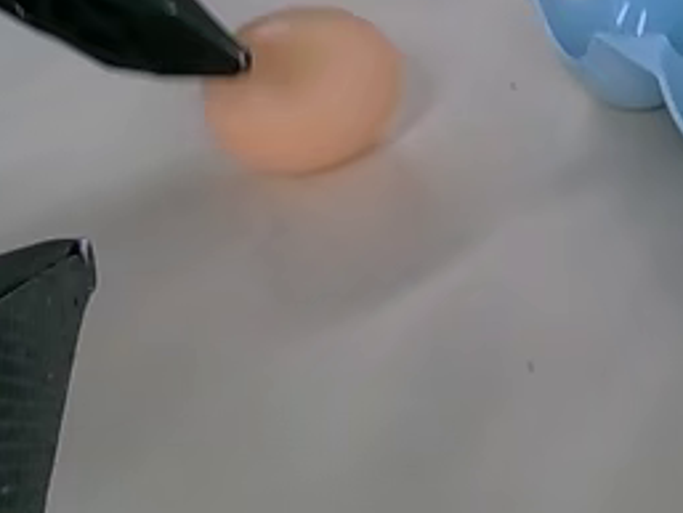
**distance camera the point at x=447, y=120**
The point at x=447, y=120 appears at a camera distance of 26.3 centimetres.

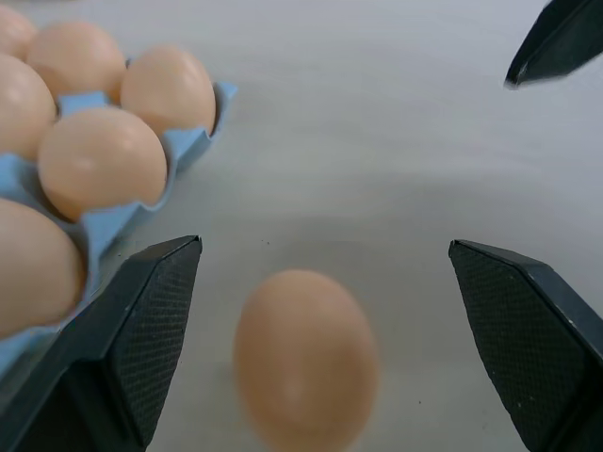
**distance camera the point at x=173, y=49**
The point at x=173, y=49 appears at a camera distance of 16.0 centimetres.

